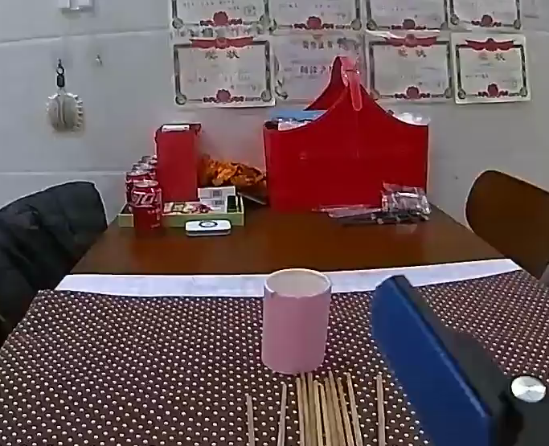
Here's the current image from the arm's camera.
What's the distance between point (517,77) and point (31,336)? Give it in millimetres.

1473

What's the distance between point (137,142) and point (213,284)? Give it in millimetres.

666

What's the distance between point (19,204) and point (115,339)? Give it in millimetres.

450

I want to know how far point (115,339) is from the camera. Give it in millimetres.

647

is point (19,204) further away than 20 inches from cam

yep

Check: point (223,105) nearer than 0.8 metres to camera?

nope

